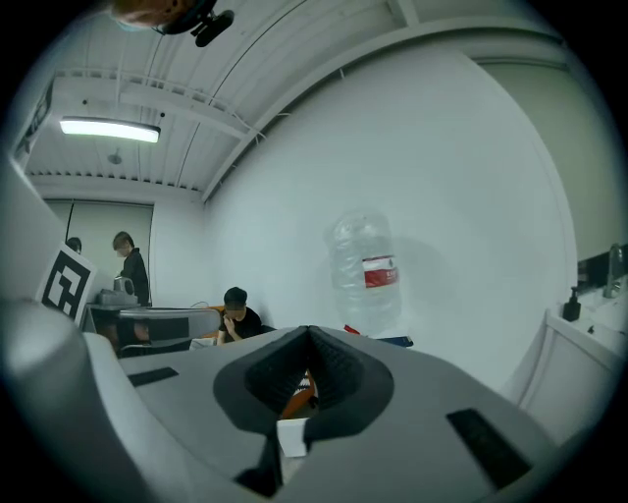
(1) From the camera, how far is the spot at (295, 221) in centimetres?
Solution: 107.6 cm
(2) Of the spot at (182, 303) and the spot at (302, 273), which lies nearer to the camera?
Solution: the spot at (302, 273)
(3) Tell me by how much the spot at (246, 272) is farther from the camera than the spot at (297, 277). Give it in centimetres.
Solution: 45.2 cm
